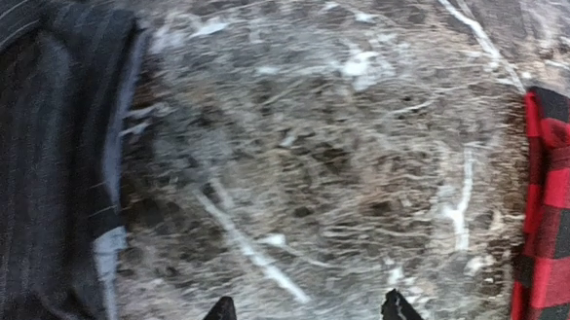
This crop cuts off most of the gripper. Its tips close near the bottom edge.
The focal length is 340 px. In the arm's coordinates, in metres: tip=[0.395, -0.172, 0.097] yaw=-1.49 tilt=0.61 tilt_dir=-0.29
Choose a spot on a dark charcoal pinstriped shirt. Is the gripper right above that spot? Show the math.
Dark charcoal pinstriped shirt: pixel (70, 54)
Going straight down, the gripper lands at: (272, 255)
Gap right in the image ≈ -0.095 m
Gap up in the image ≈ 0.092 m
Image right, in the arm's axes = (cos(yaw), sin(yaw)) = (cos(-1.49), sin(-1.49)) = (0.081, -0.997)
Image up, in the arm's axes = (-sin(yaw), cos(yaw)) = (0.997, 0.081)
Move = gap right × image right + gap up × image up = -0.095 × (0.081, -0.997) + 0.092 × (0.997, 0.081) = (0.084, 0.102) m
Goal = tip + move = (0.395, -0.172) + (0.084, 0.102) = (0.479, -0.070) m
Length of the move = √(0.084² + 0.102²) = 0.132 m
Lined up (within 0.02 m)? 0.132 ≥ 0.02, so no
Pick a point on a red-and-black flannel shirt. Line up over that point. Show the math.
Red-and-black flannel shirt: pixel (568, 293)
Going straight down, the gripper lands at: (272, 255)
Gap right in the image ≈ 0.217 m
Gap up in the image ≈ -0.058 m
Image right, in the arm's axes = (cos(yaw), sin(yaw)) = (cos(-1.49), sin(-1.49)) = (0.081, -0.997)
Image up, in the arm's axes = (-sin(yaw), cos(yaw)) = (0.997, 0.081)
Move = gap right × image right + gap up × image up = 0.217 × (0.081, -0.997) + (-0.058) × (0.997, 0.081) = (-0.040, -0.221) m
Goal = tip + move = (0.395, -0.172) + (-0.040, -0.221) = (0.355, -0.393) m
Length of the move = √((-0.040)² + (-0.221)²) = 0.225 m
Lined up before moving (within 0.02 m)? 0.225 ≥ 0.02, so no
